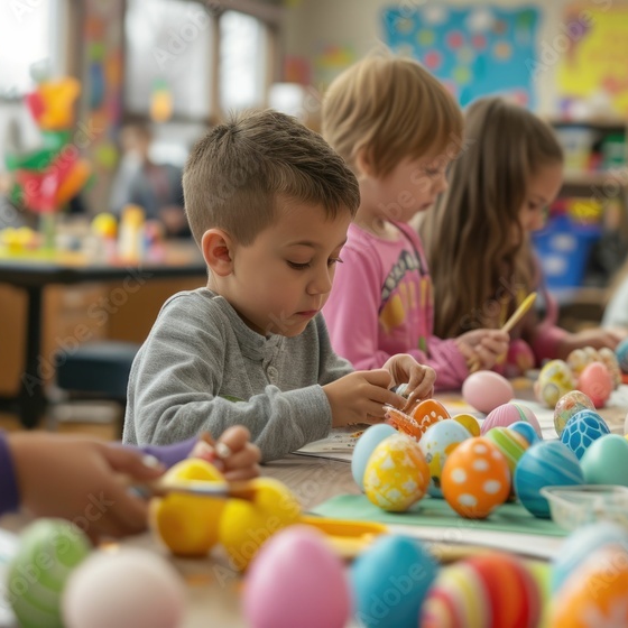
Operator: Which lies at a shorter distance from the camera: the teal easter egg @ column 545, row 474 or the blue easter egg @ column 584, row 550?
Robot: blue easter egg
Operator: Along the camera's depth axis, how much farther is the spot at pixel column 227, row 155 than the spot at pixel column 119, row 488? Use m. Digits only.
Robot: 0.53
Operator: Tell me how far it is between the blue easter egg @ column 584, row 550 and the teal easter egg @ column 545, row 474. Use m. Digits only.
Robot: 0.25
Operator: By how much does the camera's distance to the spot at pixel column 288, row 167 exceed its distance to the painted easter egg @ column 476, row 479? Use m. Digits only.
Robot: 0.36
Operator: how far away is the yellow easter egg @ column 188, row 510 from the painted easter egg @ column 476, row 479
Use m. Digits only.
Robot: 0.24
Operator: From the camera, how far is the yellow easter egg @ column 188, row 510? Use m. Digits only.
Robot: 1.15
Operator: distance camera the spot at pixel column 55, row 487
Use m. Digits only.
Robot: 1.13
